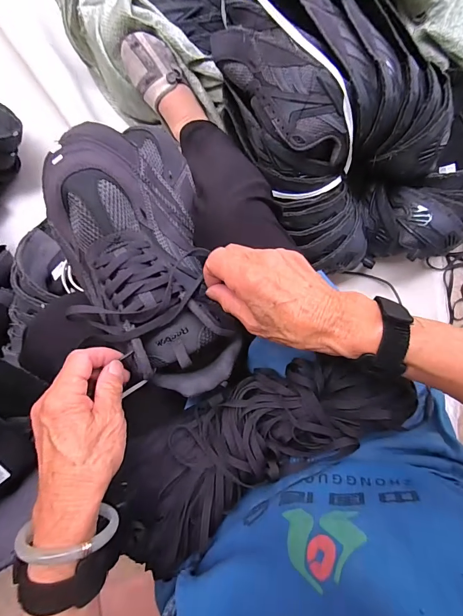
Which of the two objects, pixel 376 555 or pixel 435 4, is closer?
pixel 376 555

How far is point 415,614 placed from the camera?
0.544 ft

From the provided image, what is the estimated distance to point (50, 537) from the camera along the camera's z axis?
239 mm

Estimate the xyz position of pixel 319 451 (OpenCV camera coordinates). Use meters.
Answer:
(0.088, 0.144, 0.334)

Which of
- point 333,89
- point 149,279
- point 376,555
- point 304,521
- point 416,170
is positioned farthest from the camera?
point 416,170

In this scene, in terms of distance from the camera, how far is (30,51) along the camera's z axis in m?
0.686

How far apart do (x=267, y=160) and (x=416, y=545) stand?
0.521 metres

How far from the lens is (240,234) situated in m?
0.362

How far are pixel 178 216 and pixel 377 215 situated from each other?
0.424 metres

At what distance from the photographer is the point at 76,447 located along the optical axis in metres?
0.250

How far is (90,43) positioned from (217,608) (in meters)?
0.823

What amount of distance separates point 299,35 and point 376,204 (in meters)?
0.301

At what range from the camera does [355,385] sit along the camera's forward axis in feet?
1.013

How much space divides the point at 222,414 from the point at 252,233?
0.629 feet

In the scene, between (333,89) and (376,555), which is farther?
(333,89)

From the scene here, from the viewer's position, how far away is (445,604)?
0.550ft

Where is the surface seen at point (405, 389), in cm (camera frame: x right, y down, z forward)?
(16.3, 7.7, 31.0)

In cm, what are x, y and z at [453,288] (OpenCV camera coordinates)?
(49.6, -4.3, 73.9)

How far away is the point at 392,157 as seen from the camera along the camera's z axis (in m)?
0.559

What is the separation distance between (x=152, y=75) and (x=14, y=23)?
318 millimetres

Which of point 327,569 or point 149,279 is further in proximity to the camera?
point 149,279

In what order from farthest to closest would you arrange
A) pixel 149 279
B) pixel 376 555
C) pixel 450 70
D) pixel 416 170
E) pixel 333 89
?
pixel 450 70 → pixel 416 170 → pixel 333 89 → pixel 149 279 → pixel 376 555

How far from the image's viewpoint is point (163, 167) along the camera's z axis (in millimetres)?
435
